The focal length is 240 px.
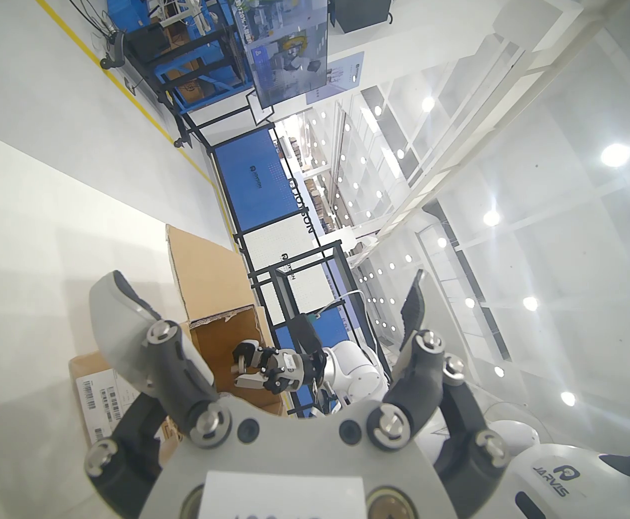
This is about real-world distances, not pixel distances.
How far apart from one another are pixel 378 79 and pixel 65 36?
150.58 inches

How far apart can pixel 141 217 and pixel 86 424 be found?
1.318 feet

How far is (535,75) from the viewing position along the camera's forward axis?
4.065 metres

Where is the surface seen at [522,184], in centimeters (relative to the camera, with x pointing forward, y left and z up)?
(430.3, -372.5, 134.4)

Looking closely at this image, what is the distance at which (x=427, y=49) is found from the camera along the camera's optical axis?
11.457 feet

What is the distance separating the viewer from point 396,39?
3191 millimetres

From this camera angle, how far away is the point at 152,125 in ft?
7.004

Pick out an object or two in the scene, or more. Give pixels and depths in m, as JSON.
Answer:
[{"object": "box", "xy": [210, 275], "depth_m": 0.352}]

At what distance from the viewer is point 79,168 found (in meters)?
1.125

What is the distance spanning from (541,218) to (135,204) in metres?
5.868

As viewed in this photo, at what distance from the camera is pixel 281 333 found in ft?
10.375

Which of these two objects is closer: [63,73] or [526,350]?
[63,73]

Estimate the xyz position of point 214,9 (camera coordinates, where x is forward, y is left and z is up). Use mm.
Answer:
(2438, 1111, 2798)

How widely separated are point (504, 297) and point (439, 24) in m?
4.729

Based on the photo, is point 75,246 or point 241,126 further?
point 241,126

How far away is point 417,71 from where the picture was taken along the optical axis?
3.818 m

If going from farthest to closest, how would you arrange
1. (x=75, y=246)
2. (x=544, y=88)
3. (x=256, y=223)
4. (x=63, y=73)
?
1. (x=544, y=88)
2. (x=256, y=223)
3. (x=63, y=73)
4. (x=75, y=246)

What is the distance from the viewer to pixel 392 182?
5.369 m
